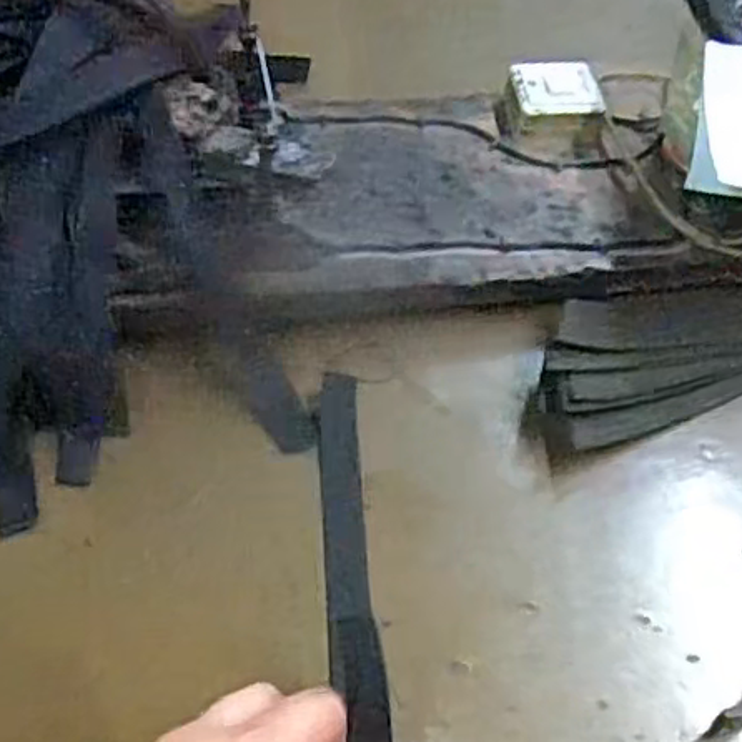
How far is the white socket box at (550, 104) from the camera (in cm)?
53.7
